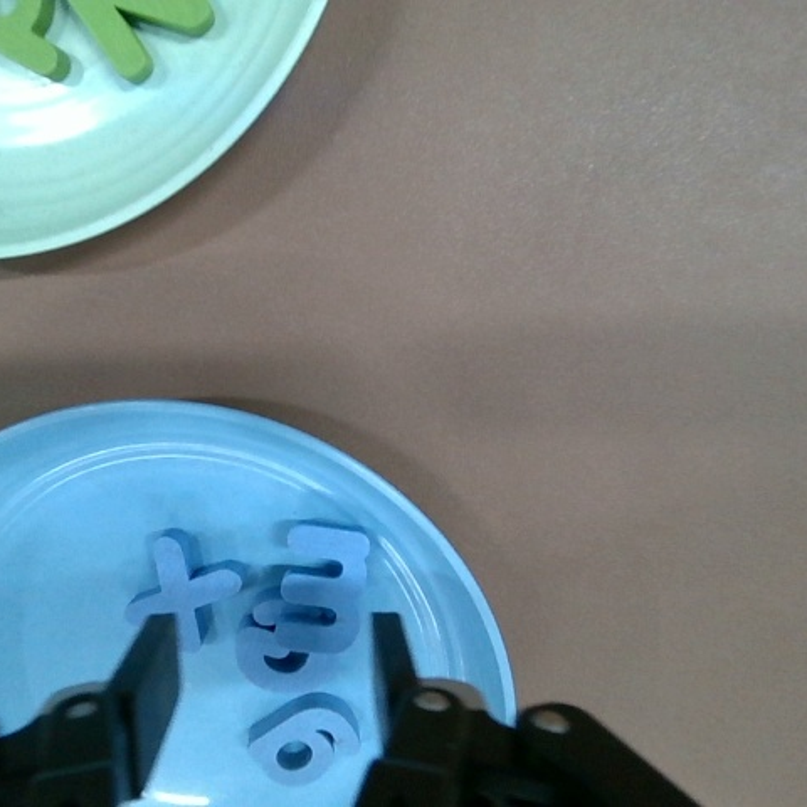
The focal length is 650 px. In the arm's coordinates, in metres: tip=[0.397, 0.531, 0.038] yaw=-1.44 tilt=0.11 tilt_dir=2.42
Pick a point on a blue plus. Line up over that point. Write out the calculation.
Blue plus: at (184, 596)
Going straight down, the gripper lands at: (287, 587)
Error right in the image ~ -0.032 m
Error up in the image ~ -0.004 m
Image right, in the arm's axes = (cos(yaw), sin(yaw)) = (cos(-1.44), sin(-1.44)) = (0.130, -0.991)
Image up, in the arm's axes = (-sin(yaw), cos(yaw)) = (0.991, 0.130)
Move = error right * image right + error up * image up = -0.032 * (0.130, -0.991) + (-0.004) * (0.991, 0.130) = (-0.008, 0.031) m
Target = tip + move = (0.397, 0.531) + (-0.008, 0.031) = (0.389, 0.562) m
Length of the move = sqrt((-0.008)**2 + 0.031**2) = 0.032 m
Already lined up (within 0.02 m)? 0.032 >= 0.02, so no
